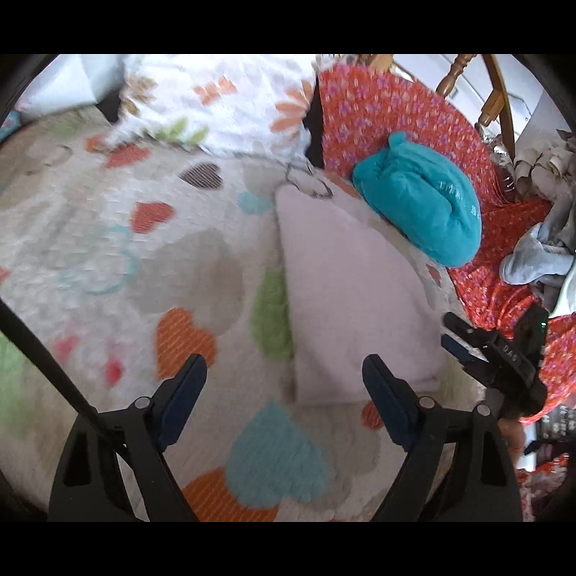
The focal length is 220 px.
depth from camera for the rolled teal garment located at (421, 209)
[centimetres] 36.3
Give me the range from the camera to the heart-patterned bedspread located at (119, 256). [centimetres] 18.0
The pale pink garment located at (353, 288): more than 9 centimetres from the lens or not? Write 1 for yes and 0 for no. 1
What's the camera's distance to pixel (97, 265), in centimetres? 16.3
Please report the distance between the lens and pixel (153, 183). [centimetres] 25.0
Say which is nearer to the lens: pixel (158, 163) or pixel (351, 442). pixel (351, 442)
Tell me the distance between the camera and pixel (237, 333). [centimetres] 18.6
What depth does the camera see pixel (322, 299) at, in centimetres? 20.7
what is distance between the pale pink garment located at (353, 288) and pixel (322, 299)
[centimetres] 4.1
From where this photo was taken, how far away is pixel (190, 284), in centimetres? 19.6
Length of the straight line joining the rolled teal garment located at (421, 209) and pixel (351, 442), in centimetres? 42.7
